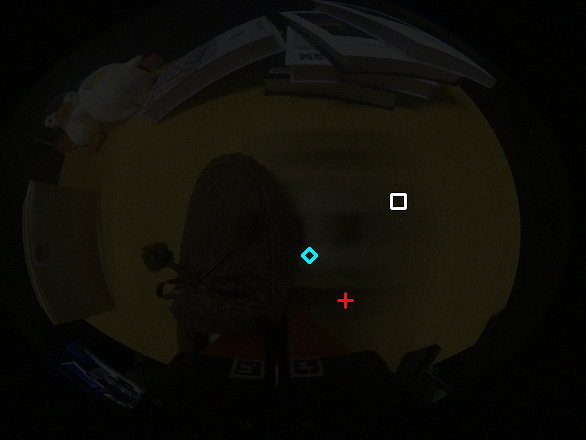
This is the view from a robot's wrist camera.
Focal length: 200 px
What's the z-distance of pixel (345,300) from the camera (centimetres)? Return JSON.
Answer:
{"estimate_cm": 19.4}
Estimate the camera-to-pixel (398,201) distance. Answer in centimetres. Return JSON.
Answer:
{"estimate_cm": 19.4}
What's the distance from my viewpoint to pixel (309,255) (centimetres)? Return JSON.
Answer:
{"estimate_cm": 20.2}
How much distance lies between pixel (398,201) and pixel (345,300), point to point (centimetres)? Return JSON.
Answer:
{"estimate_cm": 13.4}
